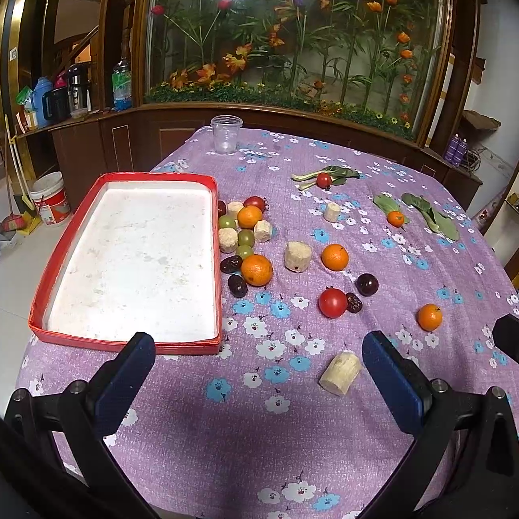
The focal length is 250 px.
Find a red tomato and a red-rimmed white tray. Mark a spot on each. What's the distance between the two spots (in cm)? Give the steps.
Red tomato: at (333, 302), depth ≈ 25.2 cm
Red-rimmed white tray: at (133, 262), depth ≈ 27.4 cm
Offset in the image plane ≈ 23.6 cm
Depth offset = 27.4 - 25.2 = 2.2 cm
Straight-line distance = √(offset in the image plane² + depth offset²) = √(23.6² + 2.2²) = 23.7 cm
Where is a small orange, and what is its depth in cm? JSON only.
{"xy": [428, 316], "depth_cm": 25.0}
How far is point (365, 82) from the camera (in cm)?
109.2
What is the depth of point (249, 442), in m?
0.161
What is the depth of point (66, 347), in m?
0.183
